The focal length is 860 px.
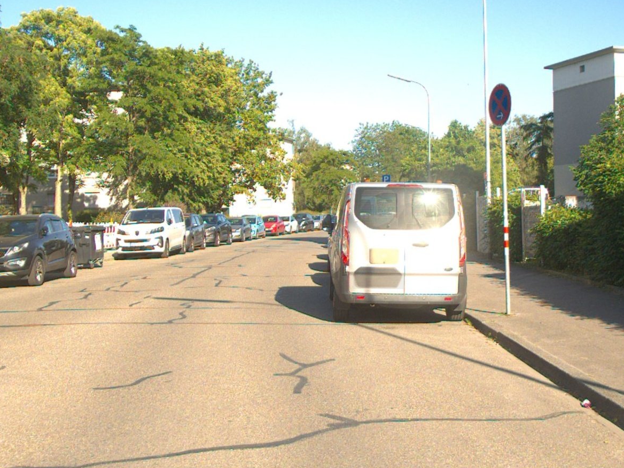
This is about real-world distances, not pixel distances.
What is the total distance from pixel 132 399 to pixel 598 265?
1123 centimetres

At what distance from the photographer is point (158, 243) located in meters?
32.4

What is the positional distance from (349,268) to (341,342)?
5.76 ft

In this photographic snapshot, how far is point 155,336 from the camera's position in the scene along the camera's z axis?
11113 mm

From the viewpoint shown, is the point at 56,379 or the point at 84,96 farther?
the point at 84,96

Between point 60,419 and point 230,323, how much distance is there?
5574mm

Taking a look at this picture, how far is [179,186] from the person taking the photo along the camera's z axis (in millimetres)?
71798

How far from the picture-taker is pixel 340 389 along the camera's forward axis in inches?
304

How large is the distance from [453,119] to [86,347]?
44.5 metres

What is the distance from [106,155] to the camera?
5513 centimetres

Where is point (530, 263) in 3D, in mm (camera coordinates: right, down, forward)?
(5406, 688, 21316)

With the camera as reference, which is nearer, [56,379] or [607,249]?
[56,379]

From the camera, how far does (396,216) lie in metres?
12.1

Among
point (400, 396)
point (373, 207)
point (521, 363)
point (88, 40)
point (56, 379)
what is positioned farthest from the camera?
point (88, 40)

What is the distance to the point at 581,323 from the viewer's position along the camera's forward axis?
1113 cm

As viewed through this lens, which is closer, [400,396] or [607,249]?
[400,396]

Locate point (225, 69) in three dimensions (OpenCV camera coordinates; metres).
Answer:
(-7.46, -13.55, 74.13)

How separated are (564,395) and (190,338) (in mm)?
5038

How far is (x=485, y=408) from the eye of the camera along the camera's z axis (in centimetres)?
693

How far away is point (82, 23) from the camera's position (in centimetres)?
5790

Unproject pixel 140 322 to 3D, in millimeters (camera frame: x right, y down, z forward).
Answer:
(-2470, 1218, 12483)

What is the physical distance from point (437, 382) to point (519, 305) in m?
5.66

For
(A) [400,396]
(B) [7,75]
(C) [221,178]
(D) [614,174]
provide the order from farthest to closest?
(C) [221,178] → (B) [7,75] → (D) [614,174] → (A) [400,396]
